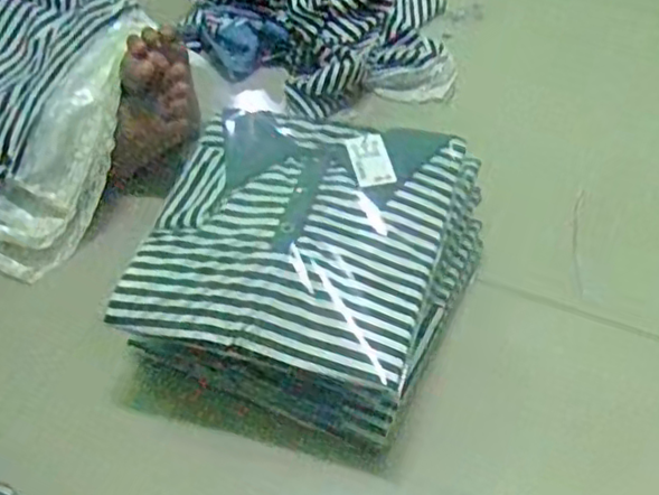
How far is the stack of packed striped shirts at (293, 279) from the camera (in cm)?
71.3
